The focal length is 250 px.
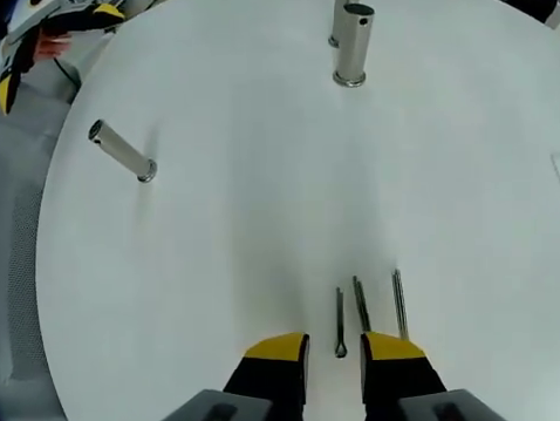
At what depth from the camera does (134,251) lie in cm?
15.4

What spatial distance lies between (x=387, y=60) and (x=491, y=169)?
12.8 centimetres

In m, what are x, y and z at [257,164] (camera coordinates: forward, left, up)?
(0.158, 0.015, 0.029)

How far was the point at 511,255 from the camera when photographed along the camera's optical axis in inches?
4.41

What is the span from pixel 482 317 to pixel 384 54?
225mm

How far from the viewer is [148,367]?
5.06 inches

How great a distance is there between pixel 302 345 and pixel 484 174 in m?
0.17

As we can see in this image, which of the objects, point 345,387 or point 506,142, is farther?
point 506,142

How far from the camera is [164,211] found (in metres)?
0.16

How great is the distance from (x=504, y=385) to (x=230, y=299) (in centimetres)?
19.9

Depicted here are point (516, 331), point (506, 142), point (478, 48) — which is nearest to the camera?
point (516, 331)

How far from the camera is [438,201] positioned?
0.13 m

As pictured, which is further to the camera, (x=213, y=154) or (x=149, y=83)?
(x=149, y=83)

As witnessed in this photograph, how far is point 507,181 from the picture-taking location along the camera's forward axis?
0.417 feet

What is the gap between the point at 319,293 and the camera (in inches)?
5.05

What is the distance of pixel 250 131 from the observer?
16.7 centimetres

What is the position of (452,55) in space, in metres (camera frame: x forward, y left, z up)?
(0.172, -0.167, 0.166)

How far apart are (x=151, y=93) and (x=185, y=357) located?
0.749 ft

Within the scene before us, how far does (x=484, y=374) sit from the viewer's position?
0.301 ft

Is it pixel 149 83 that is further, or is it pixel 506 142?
pixel 149 83

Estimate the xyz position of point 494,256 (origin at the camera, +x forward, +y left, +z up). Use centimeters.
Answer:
(11.5, -13.9, -2.8)

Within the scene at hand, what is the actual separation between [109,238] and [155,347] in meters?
0.09

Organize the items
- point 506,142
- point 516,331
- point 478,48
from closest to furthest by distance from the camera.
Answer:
point 516,331 → point 506,142 → point 478,48
